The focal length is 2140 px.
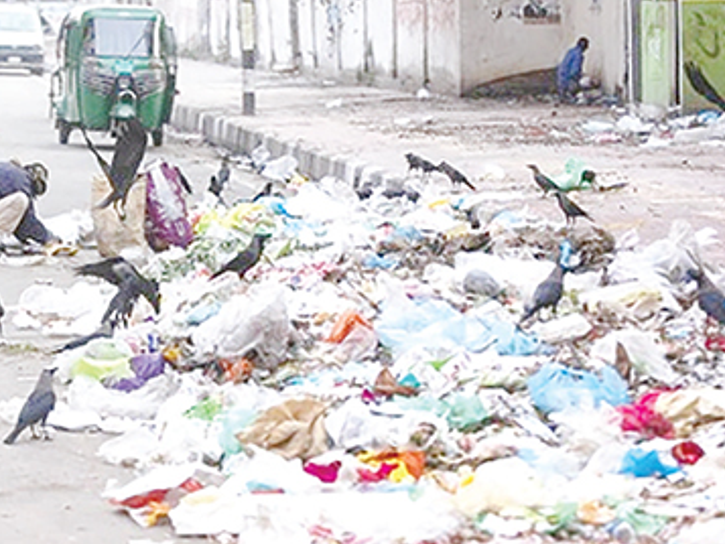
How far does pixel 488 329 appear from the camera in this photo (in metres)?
10.5

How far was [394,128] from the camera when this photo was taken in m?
26.7

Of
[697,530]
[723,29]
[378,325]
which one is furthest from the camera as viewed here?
[723,29]

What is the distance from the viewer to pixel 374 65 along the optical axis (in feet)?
127

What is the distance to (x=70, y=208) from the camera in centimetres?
1862

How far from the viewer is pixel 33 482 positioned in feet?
26.8

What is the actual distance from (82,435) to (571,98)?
22.4 metres

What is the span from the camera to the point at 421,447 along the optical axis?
27.6 feet

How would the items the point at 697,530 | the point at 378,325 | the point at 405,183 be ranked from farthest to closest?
the point at 405,183
the point at 378,325
the point at 697,530

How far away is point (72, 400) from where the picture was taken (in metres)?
9.53

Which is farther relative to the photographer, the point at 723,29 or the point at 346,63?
the point at 346,63

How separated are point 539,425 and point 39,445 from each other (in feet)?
6.77

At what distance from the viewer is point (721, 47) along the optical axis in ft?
83.4

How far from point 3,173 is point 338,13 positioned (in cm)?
2666

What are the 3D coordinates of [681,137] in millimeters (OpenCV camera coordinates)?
(3417, -1450, 23146)

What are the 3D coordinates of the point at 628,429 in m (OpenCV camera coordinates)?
(1.04, 0.62, 8.48)

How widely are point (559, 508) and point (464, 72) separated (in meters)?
25.5

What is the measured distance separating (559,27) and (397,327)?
872 inches

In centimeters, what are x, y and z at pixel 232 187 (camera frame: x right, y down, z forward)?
(-124, -81, 2049)

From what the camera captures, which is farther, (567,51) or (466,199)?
(567,51)

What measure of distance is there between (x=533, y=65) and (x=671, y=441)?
24595 mm

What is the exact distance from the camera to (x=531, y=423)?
28.8 feet

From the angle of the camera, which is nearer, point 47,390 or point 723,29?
point 47,390
